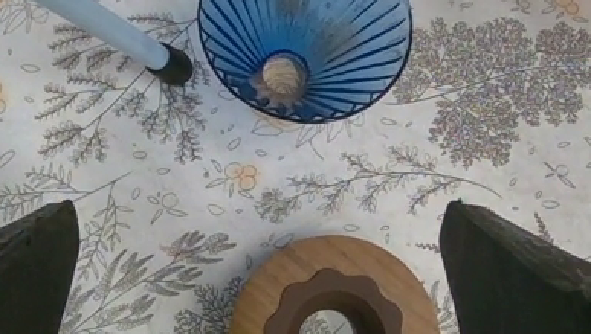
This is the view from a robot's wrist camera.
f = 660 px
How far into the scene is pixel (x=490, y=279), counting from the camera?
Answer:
Roughly 121 millimeters from the viewpoint.
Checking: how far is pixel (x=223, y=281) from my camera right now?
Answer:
Maybe 336 millimeters.
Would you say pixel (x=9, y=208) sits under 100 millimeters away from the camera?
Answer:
nope
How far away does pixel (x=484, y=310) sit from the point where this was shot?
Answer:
Close to 125 millimeters.
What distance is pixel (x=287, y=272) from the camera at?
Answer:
314 millimeters.
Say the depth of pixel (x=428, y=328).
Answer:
I'd say 316 millimeters.
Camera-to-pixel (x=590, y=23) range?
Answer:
I'd estimate 393 millimeters.
